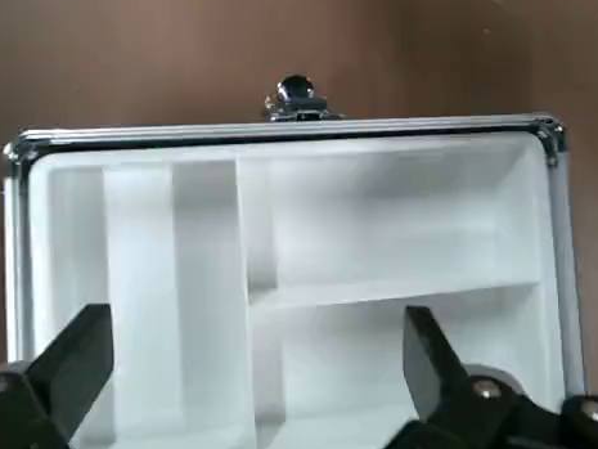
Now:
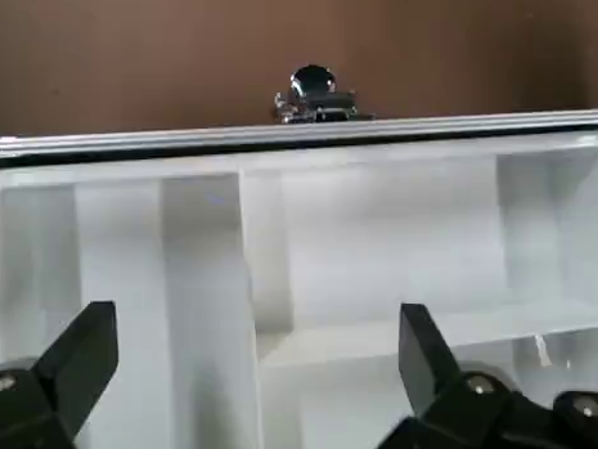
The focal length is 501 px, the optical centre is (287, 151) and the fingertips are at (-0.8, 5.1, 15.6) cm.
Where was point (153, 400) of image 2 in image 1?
[165, 344]
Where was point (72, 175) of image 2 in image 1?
[106, 159]
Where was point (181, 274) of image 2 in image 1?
[188, 239]
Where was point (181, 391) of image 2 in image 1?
[187, 334]
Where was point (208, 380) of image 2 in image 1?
[209, 326]
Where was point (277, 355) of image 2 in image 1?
[265, 305]
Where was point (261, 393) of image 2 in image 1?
[251, 338]
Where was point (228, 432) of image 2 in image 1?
[224, 367]
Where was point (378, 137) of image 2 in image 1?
[346, 133]
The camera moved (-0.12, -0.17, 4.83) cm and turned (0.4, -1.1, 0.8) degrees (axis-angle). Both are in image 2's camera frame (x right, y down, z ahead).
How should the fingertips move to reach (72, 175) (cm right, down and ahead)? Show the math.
Same point in image 1: (106, 159)
Lens distortion: small
With the camera's turn undone = (106, 159) rotated by (-0.4, 1.1, -0.8) degrees = (117, 165)
Parallax in x = 117 - 72 = 45 px
Pixels from centre = 117 - 287 = -170 px
Depth = (focal length * move right - pixels from centre * move ahead) / parallax = (501 * (-0.12) - (-170) * 4.83) / 45 = (-60.12 - (-821.1)) / 45 = 760.98 / 45 = 16.9 cm
Right of the camera = (x - centre x) * depth / focal length = (72 - 287) * 16.9 / 501 = -7.3 cm
Down from the camera = (y - centre y) * depth / focal length = (175 - 151) * 16.9 / 501 = 0.8 cm
Offset = (right, down, depth) - fingertips = (-7.3, 0.8, 16.9) - (-0.8, 5.1, 15.6) = (-6.5, -4.3, 1.3) cm
Between the fingers? no
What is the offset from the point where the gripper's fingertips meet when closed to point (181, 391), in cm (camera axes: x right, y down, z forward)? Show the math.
Same point in image 1: (187, 334)
Lens distortion: small
With the camera's turn undone = (187, 334) rotated by (-0.4, 1.1, -0.8) degrees = (199, 339)
Parallax in y = 339 - 391 = -52 px
Pixels from centre = 339 - 151 = 188 px
Depth = (focal length * move down - pixels from centre * move ahead) / parallax = (501 * (-0.17) - 188 * 4.83) / (-52) = (-85.17 - 908.04) / (-52) = -993.21 / (-52) = 19.1 cm
Right of the camera: about -4.1 cm
Down from the camera: about 9.3 cm
Offset = (right, down, depth) - fingertips = (-4.1, 9.3, 19.1) - (-0.8, 5.1, 15.6) = (-3.3, 4.2, 3.5) cm
Between the fingers? no
